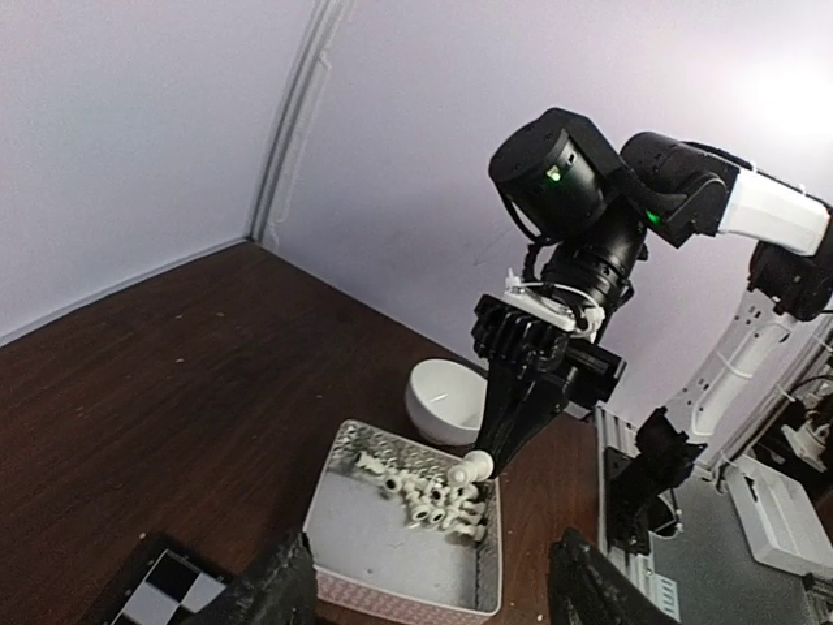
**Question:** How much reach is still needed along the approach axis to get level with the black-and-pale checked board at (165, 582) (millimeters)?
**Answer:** ~78 mm

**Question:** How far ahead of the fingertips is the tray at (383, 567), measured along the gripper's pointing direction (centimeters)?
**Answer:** ~16 cm

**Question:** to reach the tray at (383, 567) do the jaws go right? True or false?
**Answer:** False

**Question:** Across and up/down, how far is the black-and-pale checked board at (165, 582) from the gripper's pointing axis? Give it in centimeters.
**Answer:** Left 19 cm, down 18 cm

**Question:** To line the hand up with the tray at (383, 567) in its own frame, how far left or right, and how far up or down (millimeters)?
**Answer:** Left 43 mm, down 251 mm

